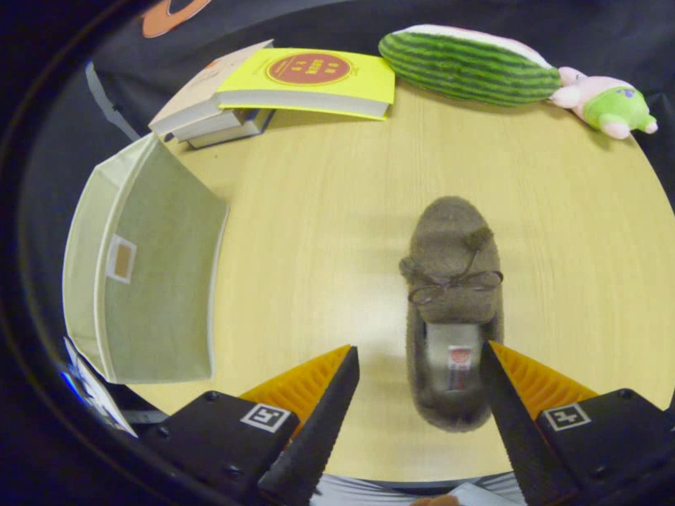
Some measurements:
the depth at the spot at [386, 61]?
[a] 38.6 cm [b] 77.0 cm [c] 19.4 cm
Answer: a
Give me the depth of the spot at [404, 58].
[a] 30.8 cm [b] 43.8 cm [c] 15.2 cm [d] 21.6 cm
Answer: a
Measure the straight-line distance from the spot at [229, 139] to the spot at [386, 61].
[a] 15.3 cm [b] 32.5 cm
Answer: b
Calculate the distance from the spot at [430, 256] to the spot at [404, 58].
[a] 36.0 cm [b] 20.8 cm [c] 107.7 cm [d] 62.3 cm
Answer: a
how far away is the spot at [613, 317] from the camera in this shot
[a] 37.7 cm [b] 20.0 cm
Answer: b
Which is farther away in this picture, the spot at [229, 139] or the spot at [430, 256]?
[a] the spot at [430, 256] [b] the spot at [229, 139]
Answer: b
